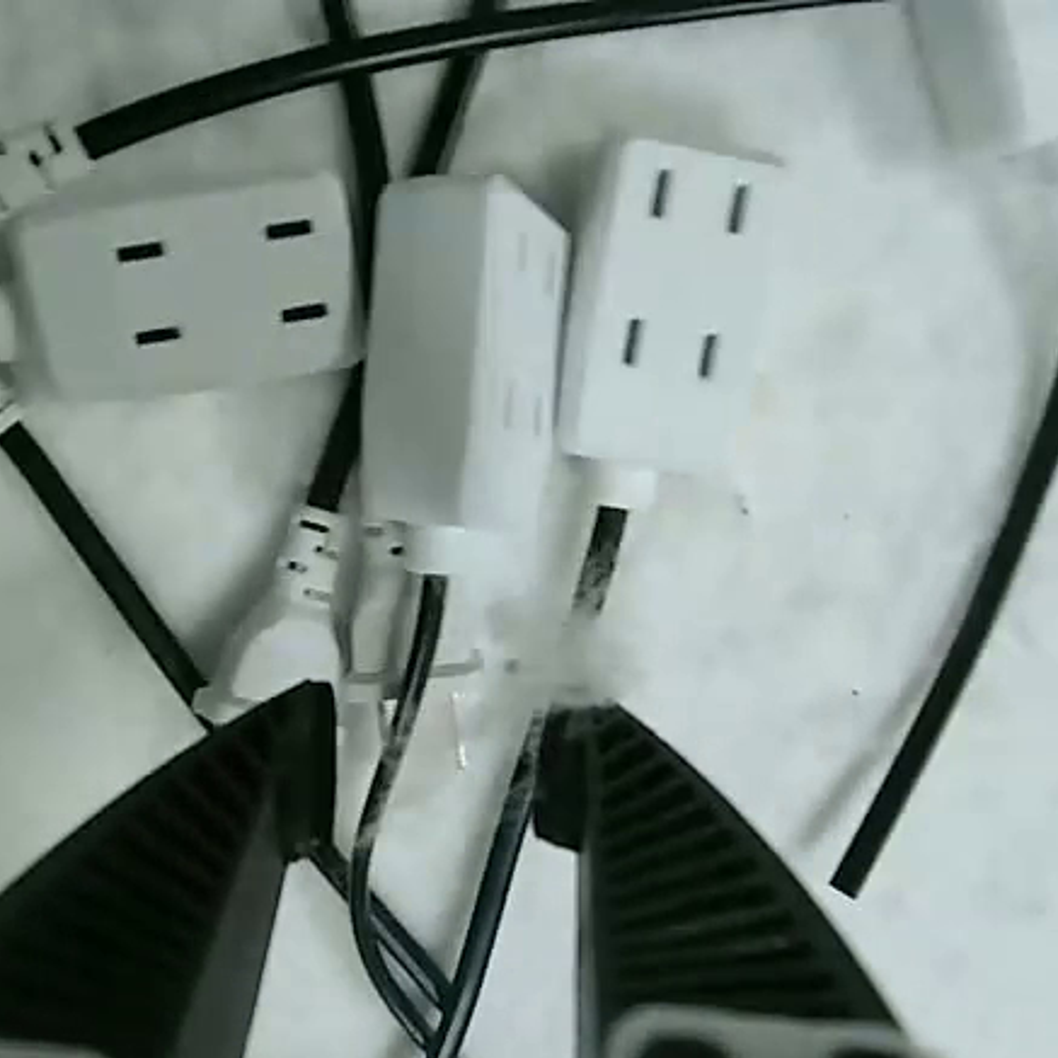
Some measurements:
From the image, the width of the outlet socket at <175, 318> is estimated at 28 millimeters.
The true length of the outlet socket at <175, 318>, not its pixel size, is 49 millimeters.
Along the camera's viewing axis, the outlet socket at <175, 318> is 161 millimeters out.
